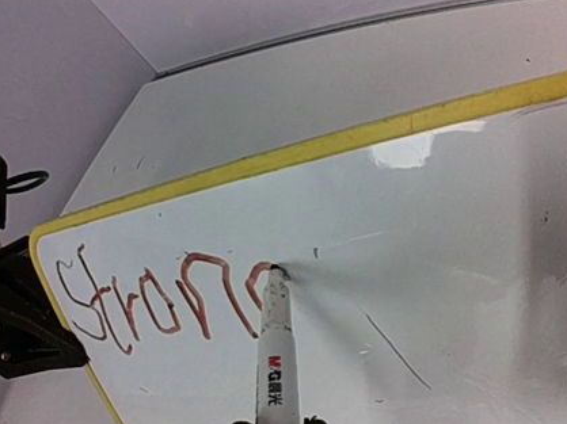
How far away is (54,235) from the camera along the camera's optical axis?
0.204m

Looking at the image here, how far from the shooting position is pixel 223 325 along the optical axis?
6.77 inches

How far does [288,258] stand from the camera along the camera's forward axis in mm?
147

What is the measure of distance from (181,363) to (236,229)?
0.257ft

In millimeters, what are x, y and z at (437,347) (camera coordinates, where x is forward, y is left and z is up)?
(137, -48, -42)

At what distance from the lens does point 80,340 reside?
0.741 ft

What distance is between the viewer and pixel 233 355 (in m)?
0.176

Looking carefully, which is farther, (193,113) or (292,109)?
(193,113)

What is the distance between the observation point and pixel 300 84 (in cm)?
53.0

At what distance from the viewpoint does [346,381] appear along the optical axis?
0.157 m

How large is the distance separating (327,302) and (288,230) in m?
0.027

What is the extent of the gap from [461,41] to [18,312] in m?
0.446

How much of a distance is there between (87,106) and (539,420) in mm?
783

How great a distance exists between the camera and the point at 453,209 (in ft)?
0.389

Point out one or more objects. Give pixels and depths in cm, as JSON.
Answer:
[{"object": "white marker", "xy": [276, 351], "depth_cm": 11.8}]

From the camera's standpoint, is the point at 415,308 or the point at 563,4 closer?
the point at 415,308

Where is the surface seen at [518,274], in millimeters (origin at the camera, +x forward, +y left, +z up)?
(117, -65, -17)

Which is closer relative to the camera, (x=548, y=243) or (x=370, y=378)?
(x=548, y=243)
